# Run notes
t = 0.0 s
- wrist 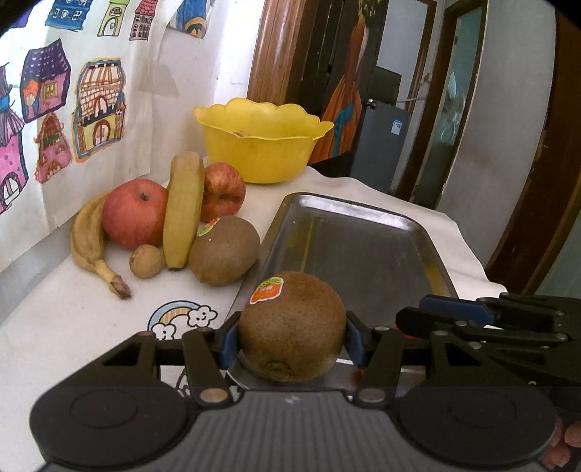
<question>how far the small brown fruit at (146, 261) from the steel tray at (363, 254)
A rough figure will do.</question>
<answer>22 centimetres.</answer>
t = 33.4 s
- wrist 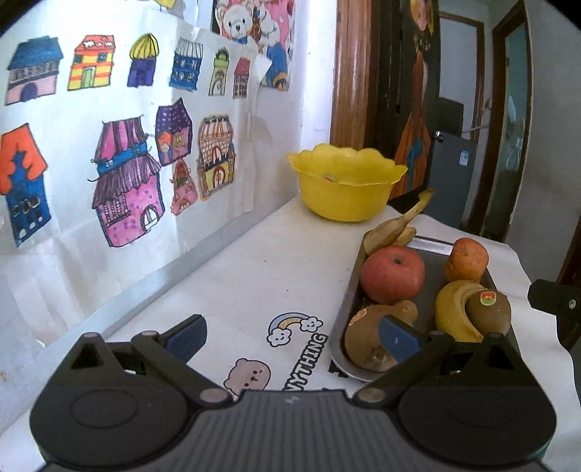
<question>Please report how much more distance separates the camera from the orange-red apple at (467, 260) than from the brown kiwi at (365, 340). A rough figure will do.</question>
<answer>9 centimetres.</answer>
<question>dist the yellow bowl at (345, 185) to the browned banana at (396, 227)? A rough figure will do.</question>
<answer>14 centimetres.</answer>
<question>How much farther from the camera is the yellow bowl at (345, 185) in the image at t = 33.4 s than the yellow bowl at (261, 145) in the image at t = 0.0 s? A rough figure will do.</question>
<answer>7 centimetres.</answer>
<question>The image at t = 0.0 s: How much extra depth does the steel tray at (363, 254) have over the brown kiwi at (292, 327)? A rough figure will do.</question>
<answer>18 centimetres.</answer>
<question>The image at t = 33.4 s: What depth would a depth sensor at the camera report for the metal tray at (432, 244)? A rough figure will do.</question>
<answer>40 centimetres.</answer>
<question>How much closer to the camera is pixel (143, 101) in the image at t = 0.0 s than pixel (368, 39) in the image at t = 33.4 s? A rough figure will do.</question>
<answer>17 centimetres.</answer>
